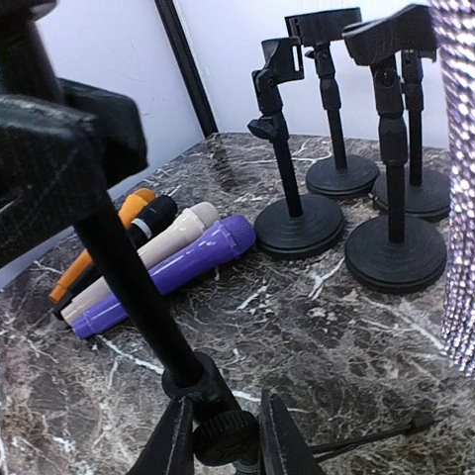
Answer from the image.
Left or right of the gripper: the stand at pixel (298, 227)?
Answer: I'd say right.
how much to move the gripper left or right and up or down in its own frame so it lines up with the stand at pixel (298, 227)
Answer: Go 8.2 cm right and 6.4 cm down.
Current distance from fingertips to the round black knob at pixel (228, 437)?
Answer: The gap is 1.0 cm.
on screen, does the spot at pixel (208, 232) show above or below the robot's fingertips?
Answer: In the image, the spot at pixel (208, 232) is above the robot's fingertips.
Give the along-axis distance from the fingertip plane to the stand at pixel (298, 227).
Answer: That'd be 28.4 cm.
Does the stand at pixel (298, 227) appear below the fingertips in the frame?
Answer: No.
